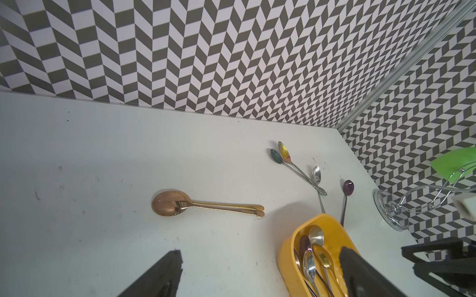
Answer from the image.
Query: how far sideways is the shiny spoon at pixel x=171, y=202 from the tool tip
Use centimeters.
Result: 13.6cm to the left
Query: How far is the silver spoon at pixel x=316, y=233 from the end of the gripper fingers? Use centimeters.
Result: 33.0cm
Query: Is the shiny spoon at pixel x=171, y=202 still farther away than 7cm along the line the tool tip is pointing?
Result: Yes
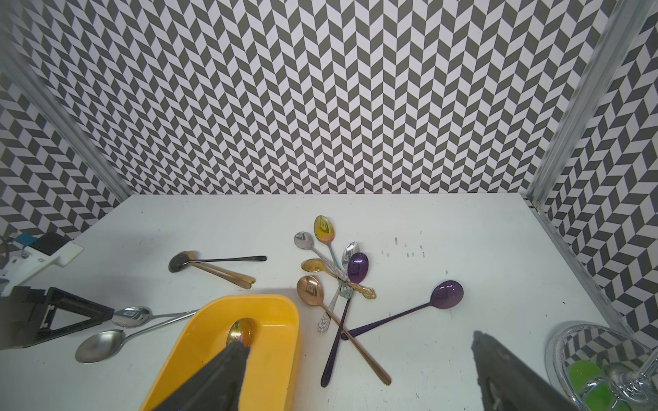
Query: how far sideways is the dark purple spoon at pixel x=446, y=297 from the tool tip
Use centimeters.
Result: 16.7cm to the right
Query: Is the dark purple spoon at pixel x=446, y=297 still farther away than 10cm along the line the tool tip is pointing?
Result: Yes
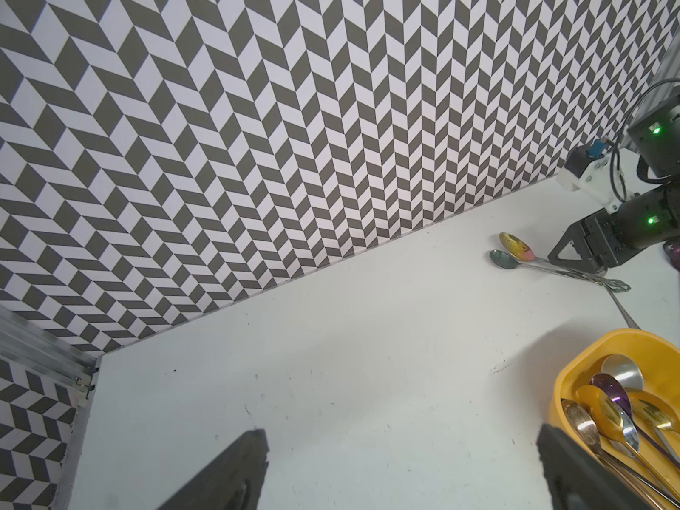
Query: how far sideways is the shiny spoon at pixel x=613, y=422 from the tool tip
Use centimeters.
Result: 24.6cm to the right
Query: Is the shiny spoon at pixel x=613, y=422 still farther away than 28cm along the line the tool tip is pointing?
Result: No
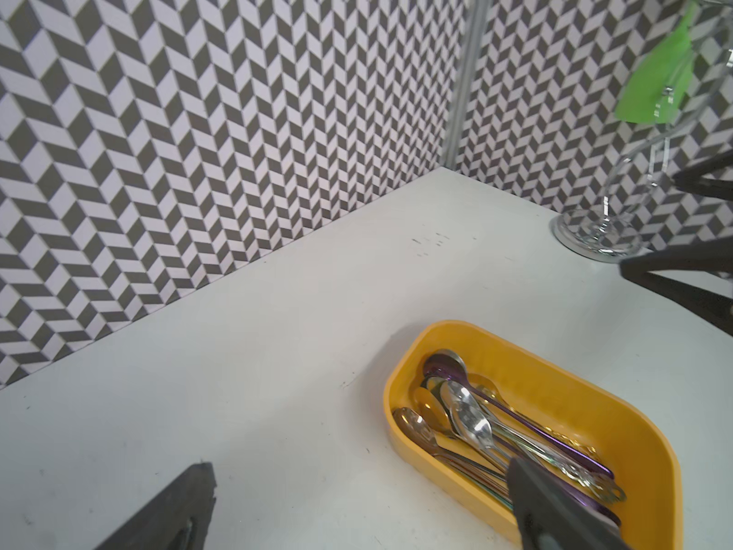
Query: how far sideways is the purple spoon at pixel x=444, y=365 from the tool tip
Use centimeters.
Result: 12.7cm to the right
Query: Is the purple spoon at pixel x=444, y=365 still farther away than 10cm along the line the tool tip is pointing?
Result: Yes
